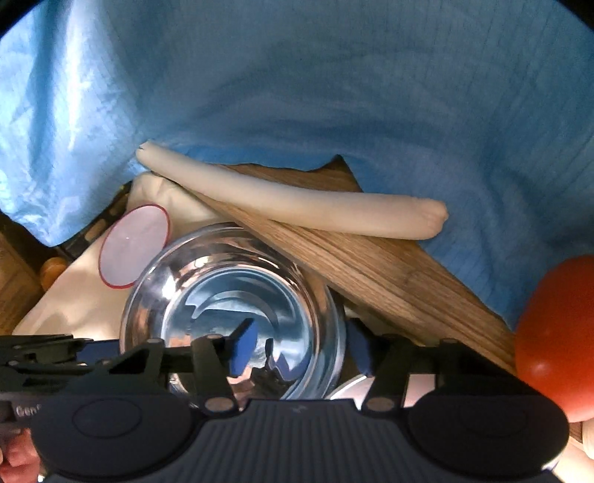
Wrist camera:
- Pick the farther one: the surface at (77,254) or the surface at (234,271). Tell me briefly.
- Probably the surface at (77,254).
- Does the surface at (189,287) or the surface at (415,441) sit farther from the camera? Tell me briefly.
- The surface at (189,287), I'd say.
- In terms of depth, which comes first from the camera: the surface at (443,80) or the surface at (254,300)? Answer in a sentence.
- It's the surface at (443,80).
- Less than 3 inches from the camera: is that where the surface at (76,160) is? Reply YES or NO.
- NO.
